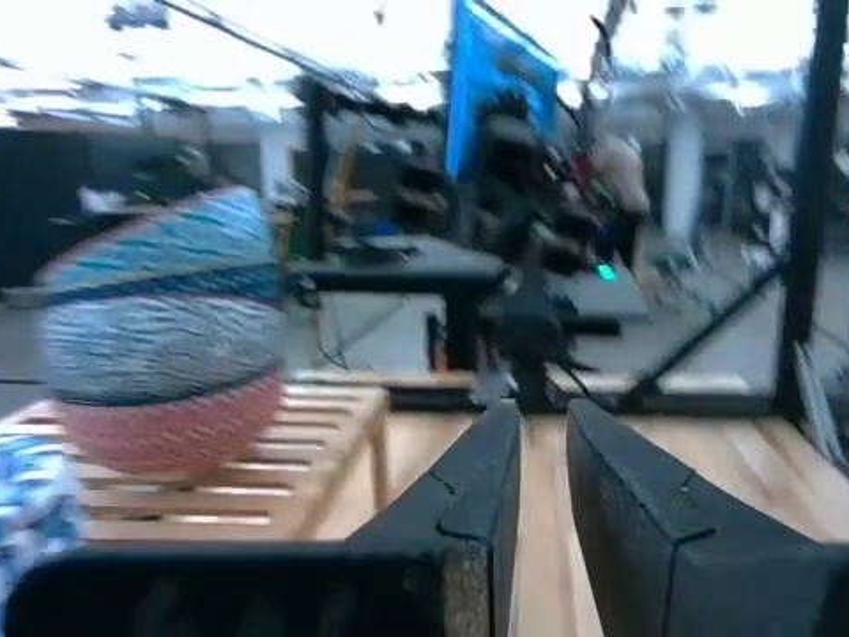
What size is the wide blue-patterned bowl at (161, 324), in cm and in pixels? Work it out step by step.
Real size: about 12.7 cm
Edge pixels: (145, 218), (182, 471)
Size in the image = sqrt((182 - 145)^2 + (471 - 218)^2) = 256 px
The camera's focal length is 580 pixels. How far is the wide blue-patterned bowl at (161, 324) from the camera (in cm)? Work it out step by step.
Distance from the camera = focal length * real size / size in the image = 580 * 12.7 / 256 = 28.8 cm
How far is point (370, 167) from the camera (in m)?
1.408
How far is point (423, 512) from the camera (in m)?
0.064
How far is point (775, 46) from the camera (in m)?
4.638
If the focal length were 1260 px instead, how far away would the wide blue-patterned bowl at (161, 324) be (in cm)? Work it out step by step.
Distance from the camera = focal length * real size / size in the image = 1260 * 12.7 / 256 = 62.5 cm
